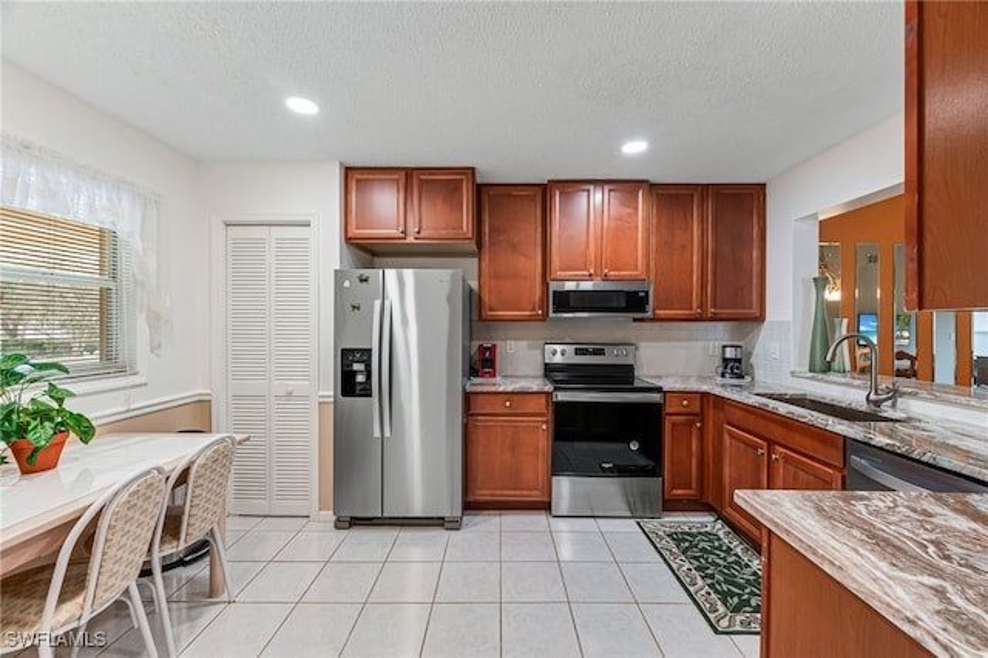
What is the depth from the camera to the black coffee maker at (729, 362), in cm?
358.2
